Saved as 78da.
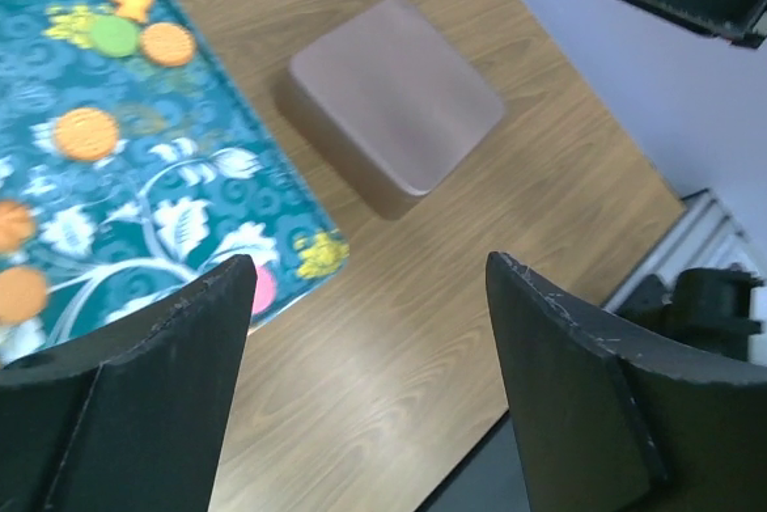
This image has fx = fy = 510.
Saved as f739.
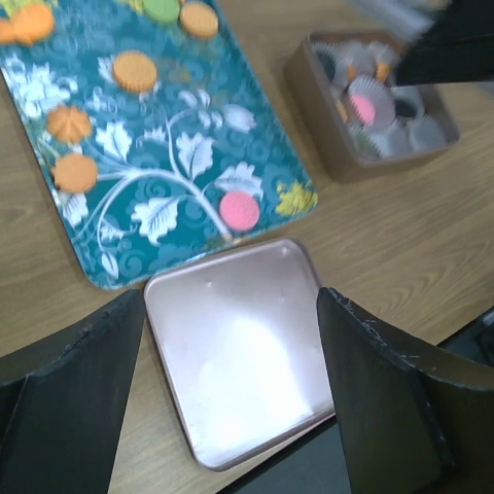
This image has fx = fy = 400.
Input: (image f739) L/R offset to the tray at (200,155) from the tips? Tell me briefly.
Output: Roughly 3.3 cm to the left for the tray at (200,155).
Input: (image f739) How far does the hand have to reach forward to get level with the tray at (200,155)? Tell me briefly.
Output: 27.1 cm ahead.
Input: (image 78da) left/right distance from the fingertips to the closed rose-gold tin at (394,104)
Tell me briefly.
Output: 2.2 cm to the right, more or less.
